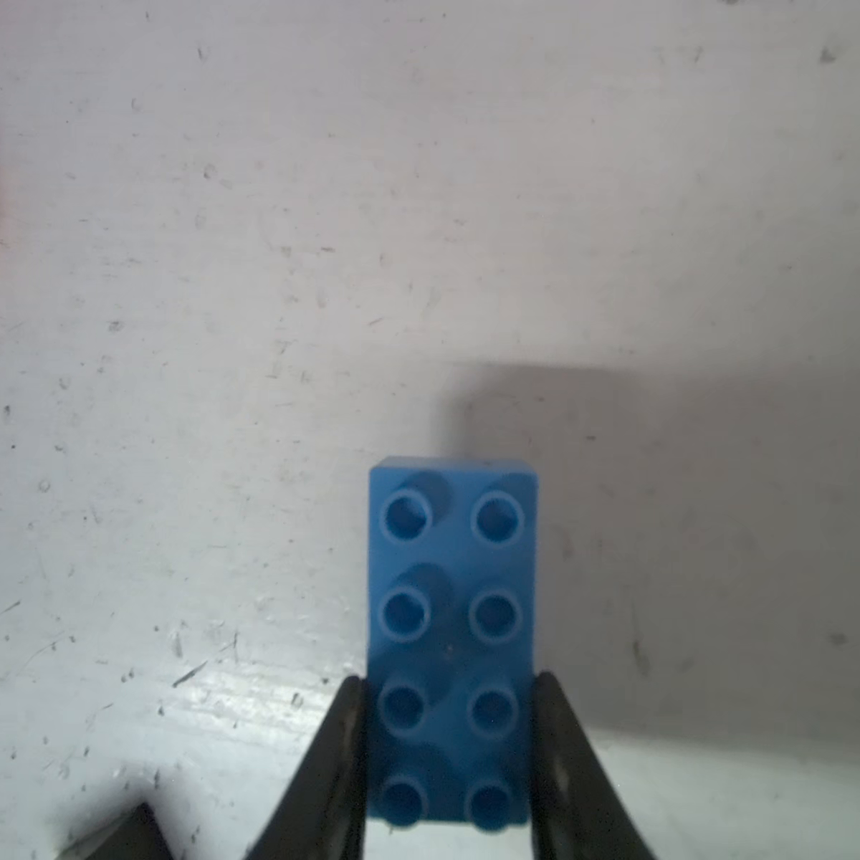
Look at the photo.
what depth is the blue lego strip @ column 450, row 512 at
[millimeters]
About 88mm from the camera.
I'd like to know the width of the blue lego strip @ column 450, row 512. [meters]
About 0.030m across.
